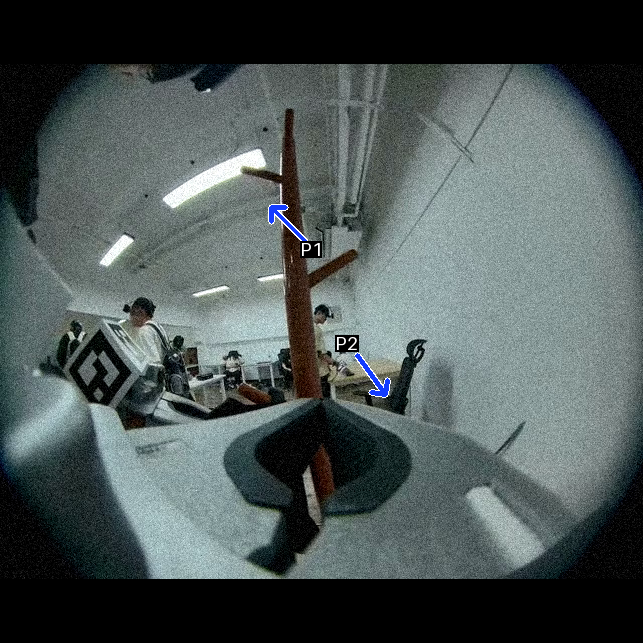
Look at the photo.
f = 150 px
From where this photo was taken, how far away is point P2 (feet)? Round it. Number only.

8

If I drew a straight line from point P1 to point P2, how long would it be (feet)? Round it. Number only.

12

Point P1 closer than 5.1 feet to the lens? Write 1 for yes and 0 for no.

0

